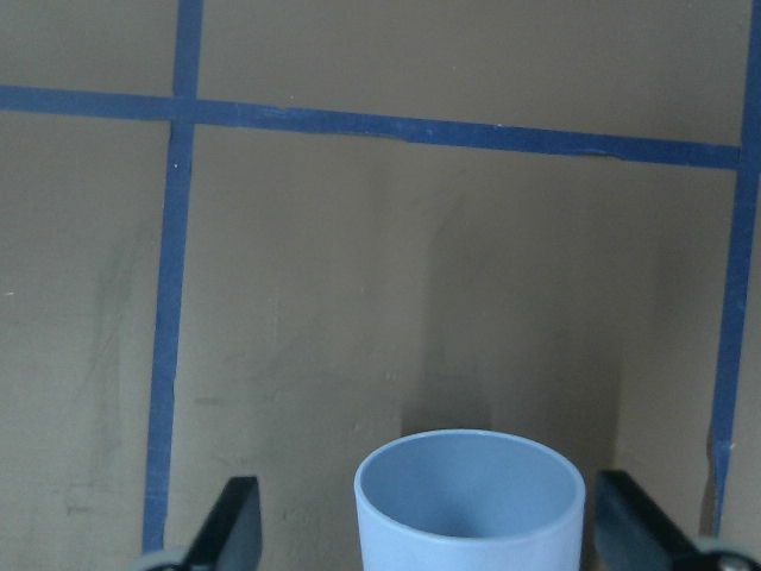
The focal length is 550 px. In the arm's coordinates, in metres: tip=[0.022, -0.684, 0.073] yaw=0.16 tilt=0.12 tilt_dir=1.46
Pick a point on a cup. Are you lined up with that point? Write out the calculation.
Cup: at (453, 500)
Where the gripper would land: (407, 426)
Offset right in the image ≈ 0.018 m
Offset up in the image ≈ -0.031 m
Image right, in the arm's axes = (cos(yaw), sin(yaw)) = (cos(0.16), sin(0.16)) = (0.987, 0.159)
Image up, in the arm's axes = (-sin(yaw), cos(yaw)) = (-0.159, 0.987)
Move = offset right * image right + offset up * image up = 0.018 * (0.987, 0.159) + (-0.031) * (-0.159, 0.987) = (0.023, -0.028) m
New position = tip + move = (0.022, -0.684) + (0.023, -0.028) = (0.045, -0.712) m
Distance to move = sqrt(0.023^2 + (-0.028)^2) = 0.036 m
Lined up (within 0.02 m)? 0.036 >= 0.02, so no
